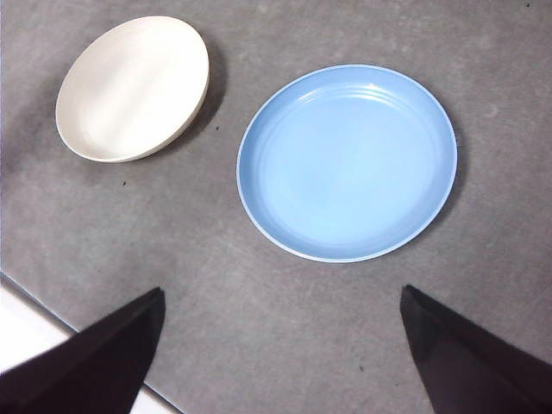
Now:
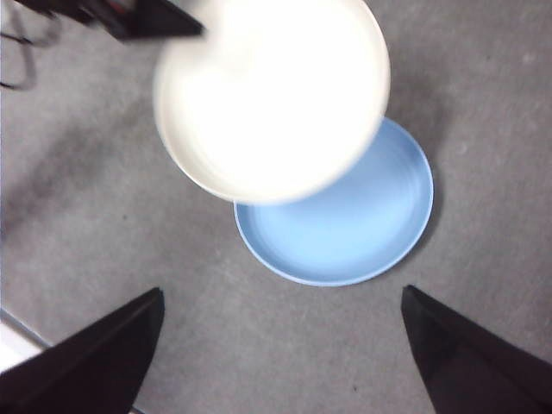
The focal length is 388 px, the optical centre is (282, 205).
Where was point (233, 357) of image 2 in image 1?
[235, 331]
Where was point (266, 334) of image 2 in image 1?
[270, 309]
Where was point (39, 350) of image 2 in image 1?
[41, 318]
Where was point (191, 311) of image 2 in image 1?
[193, 283]
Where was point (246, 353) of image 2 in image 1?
[248, 328]
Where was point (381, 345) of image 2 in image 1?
[391, 325]
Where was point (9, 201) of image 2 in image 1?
[8, 164]
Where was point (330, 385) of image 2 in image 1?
[336, 365]
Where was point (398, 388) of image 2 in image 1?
[408, 370]
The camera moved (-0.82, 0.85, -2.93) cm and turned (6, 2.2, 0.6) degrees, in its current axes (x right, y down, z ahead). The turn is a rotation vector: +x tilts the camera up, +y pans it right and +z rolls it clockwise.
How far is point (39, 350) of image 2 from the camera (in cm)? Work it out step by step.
Match in image 1: (41, 318)
Lens distortion: small
Corrected for the turn = (41, 318) rotated by (-6, -2.2, -0.6) degrees = (12, 370)
Parallax in x = 12 − 39 = -27 px
Pixels from centre = 12 − 282 = -270 px
Depth = (focal length × move right − pixels from centre × move ahead) ÷ parallax = (388 × (-0.82) − (-270) × (-2.93)) ÷ (-27) = (-318.16 − 791.1) ÷ (-27) = -1109.26 ÷ (-27) = 41.1 cm
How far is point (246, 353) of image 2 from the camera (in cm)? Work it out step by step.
Match in image 1: (248, 328)
Lens distortion: small
Corrected for the turn = (248, 328) rotated by (-6, -2.2, -0.6) degrees = (233, 376)
Parallax in y = 376 − 353 = 23 px
Pixels from centre = 376 − 205 = 171 px
Depth = (focal length × move down − pixels from centre × move ahead) ÷ parallax = (388 × 0.85 − 171 × (-2.93)) ÷ 23 = (329.8 − (-501.03)) ÷ 23 = 830.83 ÷ 23 = 36.1 cm
